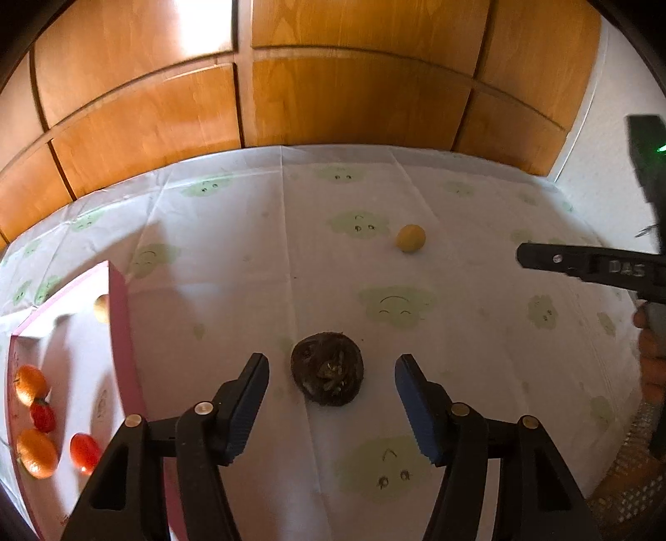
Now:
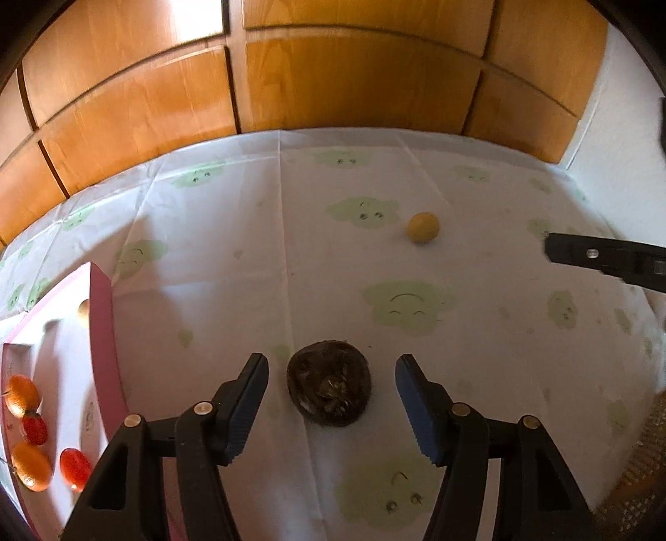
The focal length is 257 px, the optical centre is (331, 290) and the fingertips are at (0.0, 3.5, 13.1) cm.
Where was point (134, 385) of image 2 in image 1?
[148, 373]
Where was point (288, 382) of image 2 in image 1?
[292, 367]
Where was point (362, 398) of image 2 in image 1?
[356, 379]
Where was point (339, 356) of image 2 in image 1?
[336, 344]
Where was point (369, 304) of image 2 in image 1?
[362, 304]
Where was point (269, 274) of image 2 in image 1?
[274, 276]
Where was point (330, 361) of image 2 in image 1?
[328, 348]
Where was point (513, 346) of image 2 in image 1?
[492, 343]
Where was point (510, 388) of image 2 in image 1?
[489, 380]
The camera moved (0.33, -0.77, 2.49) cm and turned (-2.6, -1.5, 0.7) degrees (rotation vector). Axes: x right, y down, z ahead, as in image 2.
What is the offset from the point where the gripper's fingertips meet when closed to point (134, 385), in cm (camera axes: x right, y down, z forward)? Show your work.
In image 1: (148, 373)
Lens distortion: too large to triangulate
Estimated depth ≈ 12.1 cm
Right of the camera ≈ -12.7 cm
Down from the camera ≈ 6.1 cm
Offset = (right, down, depth) − fingertips = (-12.7, 6.1, 12.1) − (0.0, 3.5, 13.1) = (-12.7, 2.6, -1.0) cm
Is that point where the fingertips would close? no
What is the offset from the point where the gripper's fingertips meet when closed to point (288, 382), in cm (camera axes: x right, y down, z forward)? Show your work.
In image 1: (292, 367)
Lens distortion: too large to triangulate
Estimated depth ≈ 12.3 cm
Right of the camera ≈ -2.2 cm
Down from the camera ≈ 4.7 cm
Offset = (right, down, depth) − fingertips = (-2.2, 4.7, 12.3) − (0.0, 3.5, 13.1) = (-2.2, 1.2, -0.8) cm
Is that point where the fingertips would close? maybe
